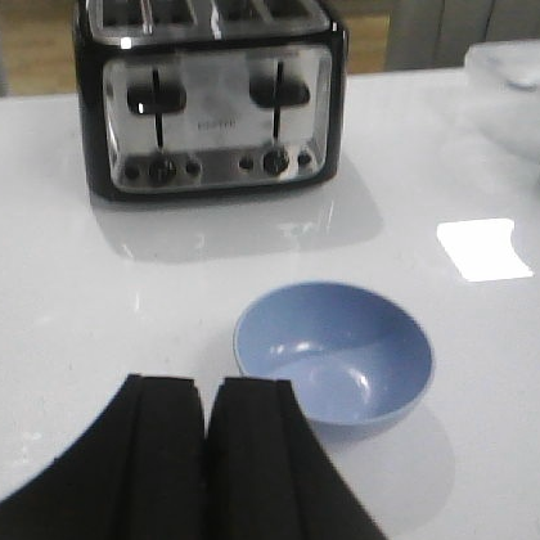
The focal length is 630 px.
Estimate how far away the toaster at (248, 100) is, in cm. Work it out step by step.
True size: about 24.7 cm
Edge pixels: (80, 100), (342, 100)
Size in the image = 342 - 80 = 262 px
Depth = focal length * true size / size in the image = 630 * 24.7 / 262 = 59.4 cm
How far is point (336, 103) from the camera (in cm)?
60.6
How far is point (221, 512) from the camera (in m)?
0.081
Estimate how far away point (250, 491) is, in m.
0.084
